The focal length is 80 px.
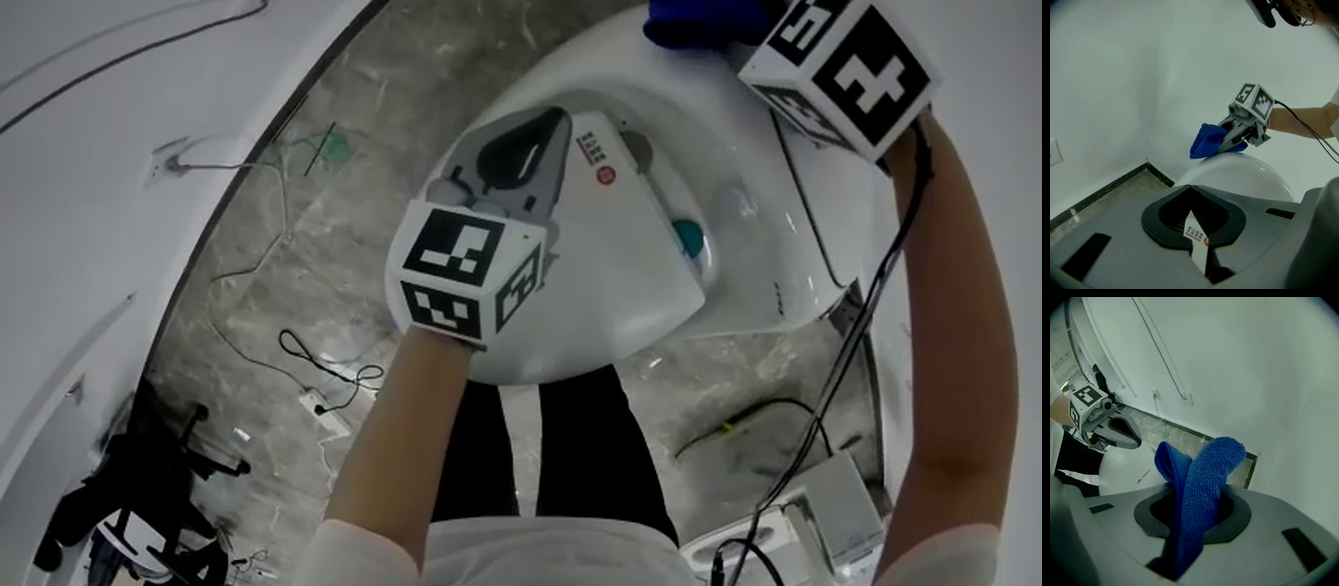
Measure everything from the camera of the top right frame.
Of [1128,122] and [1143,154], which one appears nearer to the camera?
[1128,122]

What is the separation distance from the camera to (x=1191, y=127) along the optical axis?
0.526m

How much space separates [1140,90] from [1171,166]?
562mm

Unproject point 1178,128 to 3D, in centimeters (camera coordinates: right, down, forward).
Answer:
(-10.2, -10.7, 54.9)

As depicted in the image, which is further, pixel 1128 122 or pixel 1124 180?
pixel 1124 180

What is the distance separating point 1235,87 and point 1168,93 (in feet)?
1.365

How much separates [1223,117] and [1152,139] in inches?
21.00

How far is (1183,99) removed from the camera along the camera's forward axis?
19.34 inches

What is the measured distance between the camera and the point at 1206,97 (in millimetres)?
453

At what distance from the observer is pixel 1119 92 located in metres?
0.248

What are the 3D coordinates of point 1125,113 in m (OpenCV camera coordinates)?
(-0.337, -0.157, 0.331)

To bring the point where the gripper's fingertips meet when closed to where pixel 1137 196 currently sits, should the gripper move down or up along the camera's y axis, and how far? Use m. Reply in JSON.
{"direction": "down", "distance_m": 0.333}

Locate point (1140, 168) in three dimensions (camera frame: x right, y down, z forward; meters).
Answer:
(-0.480, 0.218, 0.661)

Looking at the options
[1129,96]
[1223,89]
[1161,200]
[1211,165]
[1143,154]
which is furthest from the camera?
[1143,154]

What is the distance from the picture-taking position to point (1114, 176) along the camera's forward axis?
1.322ft

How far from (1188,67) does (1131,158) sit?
73.2 cm

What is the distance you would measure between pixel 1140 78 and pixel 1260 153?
0.782 meters

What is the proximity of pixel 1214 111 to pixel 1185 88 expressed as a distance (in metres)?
0.232

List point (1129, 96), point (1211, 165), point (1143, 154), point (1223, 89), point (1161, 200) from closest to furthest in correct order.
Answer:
point (1161, 200) → point (1211, 165) → point (1129, 96) → point (1223, 89) → point (1143, 154)

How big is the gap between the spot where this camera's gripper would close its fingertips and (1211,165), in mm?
91

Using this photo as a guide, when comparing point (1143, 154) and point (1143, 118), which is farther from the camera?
point (1143, 154)

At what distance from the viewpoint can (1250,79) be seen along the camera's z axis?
1.188ft

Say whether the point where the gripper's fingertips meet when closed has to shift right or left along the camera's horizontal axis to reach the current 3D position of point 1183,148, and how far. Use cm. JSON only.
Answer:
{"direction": "left", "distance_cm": 7.0}

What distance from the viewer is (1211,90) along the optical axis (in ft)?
1.428

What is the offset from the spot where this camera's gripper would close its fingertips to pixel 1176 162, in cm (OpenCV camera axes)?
(-13.6, 8.2, 51.1)

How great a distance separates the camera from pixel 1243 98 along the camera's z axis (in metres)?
0.170

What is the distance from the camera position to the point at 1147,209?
0.052m
